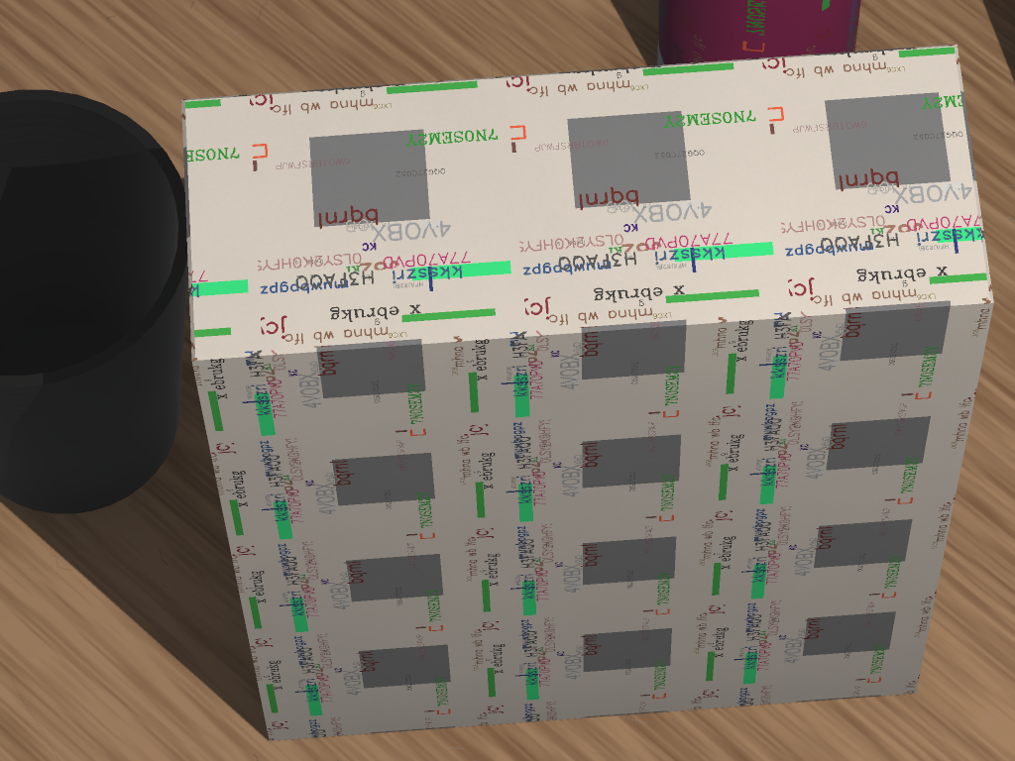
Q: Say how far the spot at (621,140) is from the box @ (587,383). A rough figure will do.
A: approx. 2 in
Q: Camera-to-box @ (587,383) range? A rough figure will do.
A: approx. 32 in
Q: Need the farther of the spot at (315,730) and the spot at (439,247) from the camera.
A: the spot at (315,730)
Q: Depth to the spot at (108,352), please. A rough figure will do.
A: approx. 36 in
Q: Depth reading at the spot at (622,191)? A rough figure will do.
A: approx. 31 in
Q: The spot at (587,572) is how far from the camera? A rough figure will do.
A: approx. 35 in
